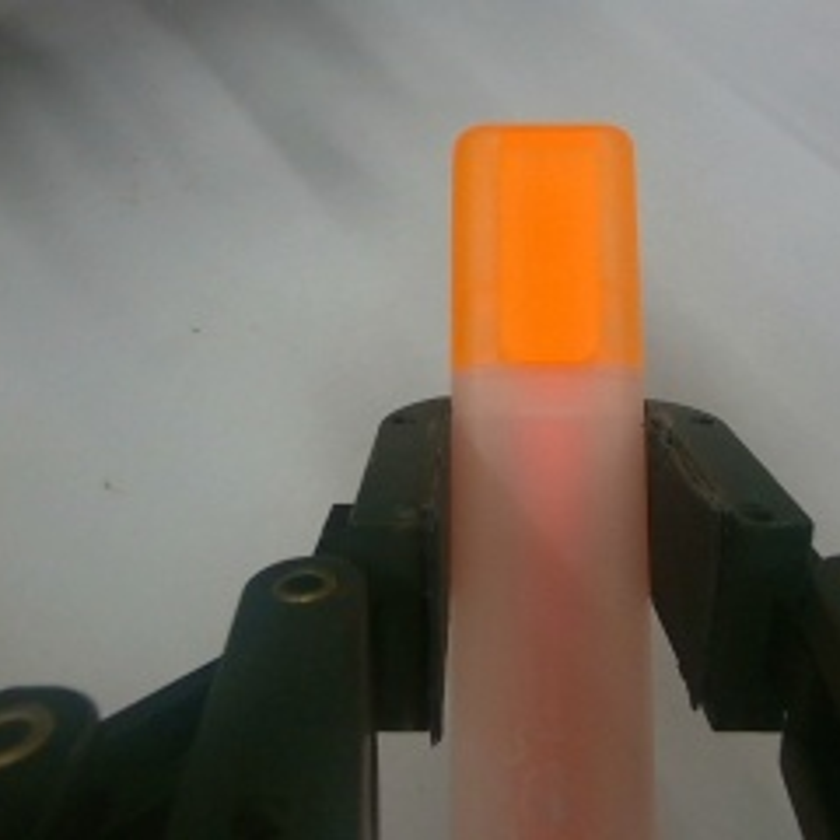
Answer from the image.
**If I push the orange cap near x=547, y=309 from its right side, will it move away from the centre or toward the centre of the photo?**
Toward the centre.

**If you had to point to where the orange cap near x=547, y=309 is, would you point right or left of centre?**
Right.

